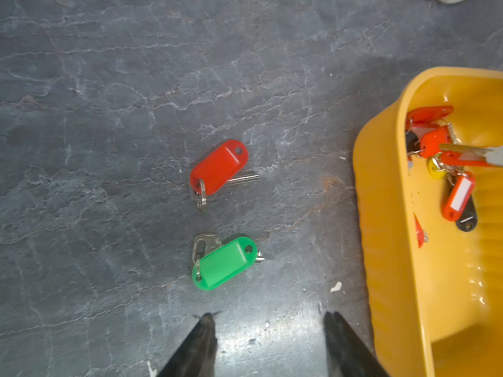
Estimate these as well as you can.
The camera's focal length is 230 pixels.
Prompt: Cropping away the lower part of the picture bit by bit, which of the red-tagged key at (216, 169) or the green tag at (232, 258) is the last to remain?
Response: The red-tagged key

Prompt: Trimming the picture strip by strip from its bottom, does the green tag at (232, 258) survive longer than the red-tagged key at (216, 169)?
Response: No

